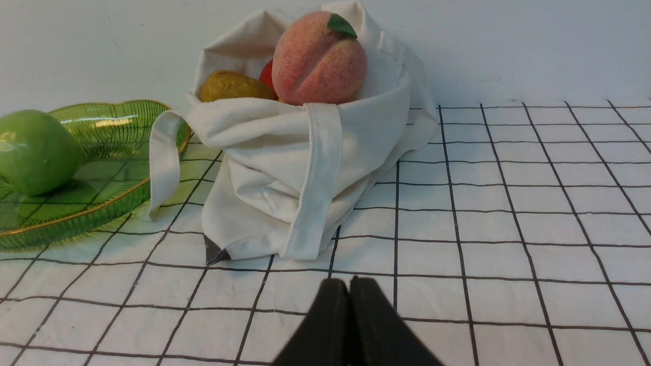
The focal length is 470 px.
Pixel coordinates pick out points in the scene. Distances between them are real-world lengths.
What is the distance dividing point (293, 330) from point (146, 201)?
0.197 m

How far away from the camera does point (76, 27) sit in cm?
59.1

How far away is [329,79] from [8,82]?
485 mm

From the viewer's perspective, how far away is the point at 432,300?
32.9 cm

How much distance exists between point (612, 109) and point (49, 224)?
62.4 centimetres

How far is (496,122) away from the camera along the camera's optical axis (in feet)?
1.868

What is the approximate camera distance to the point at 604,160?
48.6 cm

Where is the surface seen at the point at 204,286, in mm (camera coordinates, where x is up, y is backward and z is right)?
(-77, -351, -90)

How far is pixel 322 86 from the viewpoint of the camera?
0.426 m

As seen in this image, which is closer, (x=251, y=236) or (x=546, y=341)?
(x=546, y=341)

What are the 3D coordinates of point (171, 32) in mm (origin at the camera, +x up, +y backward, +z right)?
(187, -590, -191)

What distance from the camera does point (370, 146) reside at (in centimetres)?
40.3

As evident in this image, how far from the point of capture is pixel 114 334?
1.033 ft

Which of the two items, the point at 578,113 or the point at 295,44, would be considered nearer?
the point at 295,44

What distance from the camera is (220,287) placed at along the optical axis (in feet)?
1.145

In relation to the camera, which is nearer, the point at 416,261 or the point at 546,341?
the point at 546,341

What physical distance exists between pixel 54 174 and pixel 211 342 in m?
0.265

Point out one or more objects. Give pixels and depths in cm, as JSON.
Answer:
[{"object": "bag", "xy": [282, 166], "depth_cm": 39.3}]
